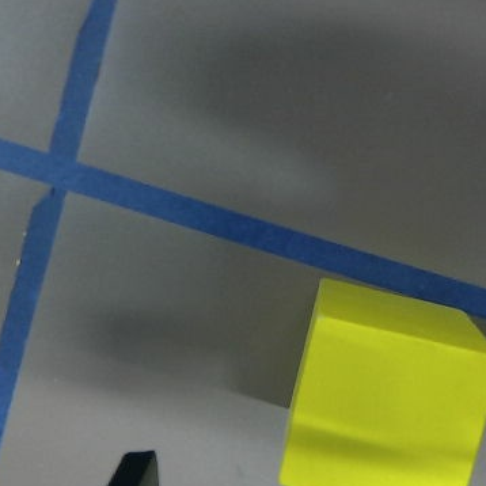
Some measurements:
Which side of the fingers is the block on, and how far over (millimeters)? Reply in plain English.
The sideways correction needed to align the end effector with the block is 10 millimetres right.

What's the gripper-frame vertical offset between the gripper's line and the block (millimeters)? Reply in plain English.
According to the wrist camera, the block sits relative to the claw's center line at 17 millimetres up.

